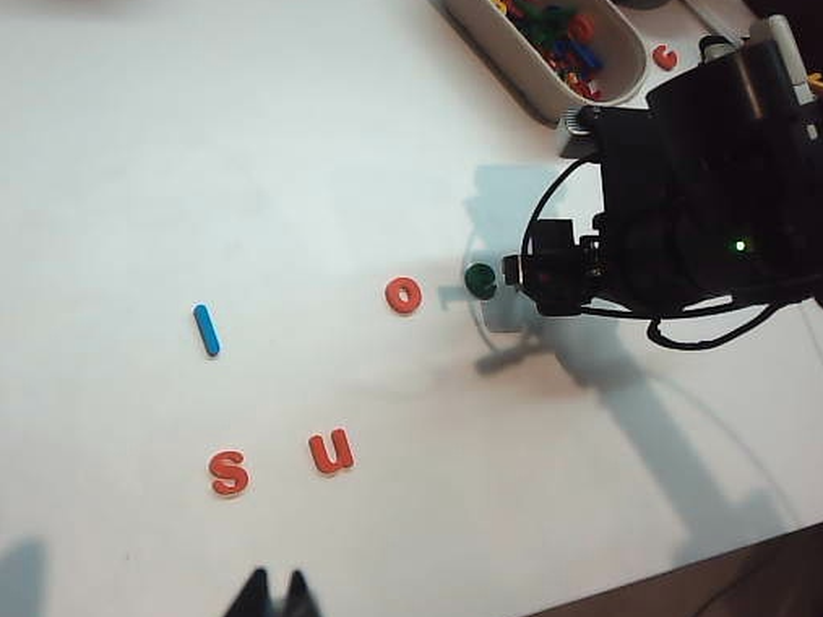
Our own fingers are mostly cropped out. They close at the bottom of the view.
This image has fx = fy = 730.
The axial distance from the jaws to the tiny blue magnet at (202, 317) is 31.3 centimetres.
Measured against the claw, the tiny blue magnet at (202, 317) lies left.
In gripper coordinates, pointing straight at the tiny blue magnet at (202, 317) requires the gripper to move down.
